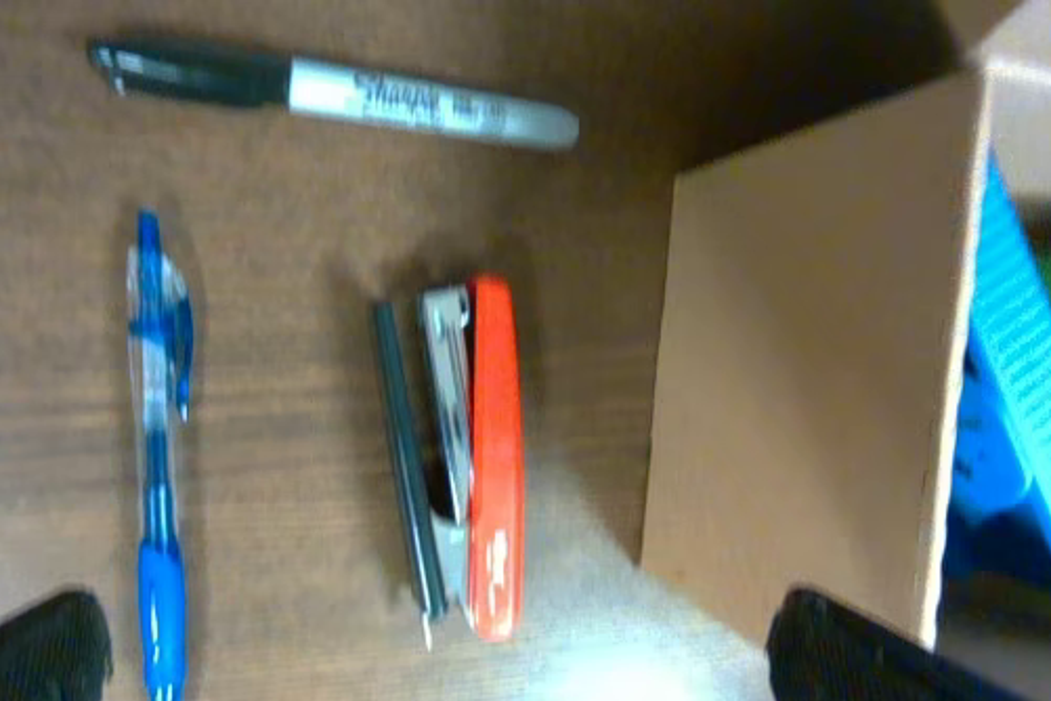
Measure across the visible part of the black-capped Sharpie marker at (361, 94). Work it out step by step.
Real size ≈ 13.7 cm
Endpoints: (91, 57), (577, 124)
Size in the image = √((577 − 91)² + (124 − 57)²) = 491 px
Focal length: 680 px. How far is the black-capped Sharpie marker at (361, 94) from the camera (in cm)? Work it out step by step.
Depth = focal length × real size ÷ size in the image = 680 × 13.7 ÷ 491 = 19.0 cm
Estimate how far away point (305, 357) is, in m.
0.201
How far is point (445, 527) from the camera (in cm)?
19.6
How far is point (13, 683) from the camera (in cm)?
7.5
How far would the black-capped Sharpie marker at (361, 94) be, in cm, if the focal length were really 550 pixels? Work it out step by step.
Depth = focal length × real size ÷ size in the image = 550 × 13.7 ÷ 491 = 15.3 cm
